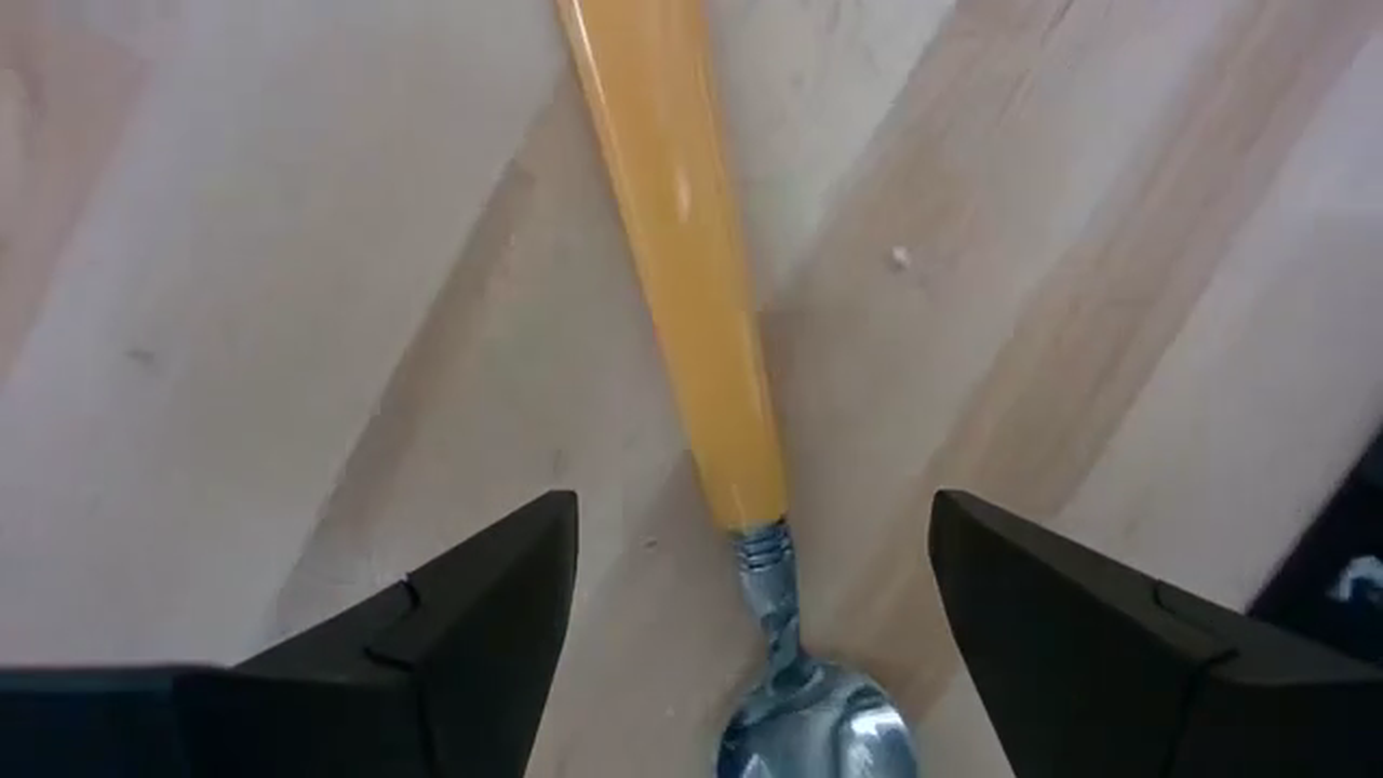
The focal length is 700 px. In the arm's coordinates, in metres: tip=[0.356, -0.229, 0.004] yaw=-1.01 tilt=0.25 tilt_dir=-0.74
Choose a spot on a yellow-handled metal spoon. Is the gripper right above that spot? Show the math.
Yellow-handled metal spoon: pixel (688, 349)
Going straight down, the gripper lands at: (750, 501)
Offset right in the image ≈ -0.010 m
Offset up in the image ≈ 0.026 m
Image right, in the arm's axes = (cos(yaw), sin(yaw)) = (cos(-1.01), sin(-1.01)) = (0.532, -0.847)
Image up, in the arm's axes = (-sin(yaw), cos(yaw)) = (0.847, 0.532)
Move = offset right * image right + offset up * image up = -0.010 * (0.532, -0.847) + 0.026 * (0.847, 0.532) = (0.017, 0.022) m
Target = tip + move = (0.356, -0.229) + (0.017, 0.022) = (0.373, -0.207) m
Distance to move = sqrt(0.017^2 + 0.022^2) = 0.028 m
Lined up (within 0.02 m)? 0.028 >= 0.02, so no
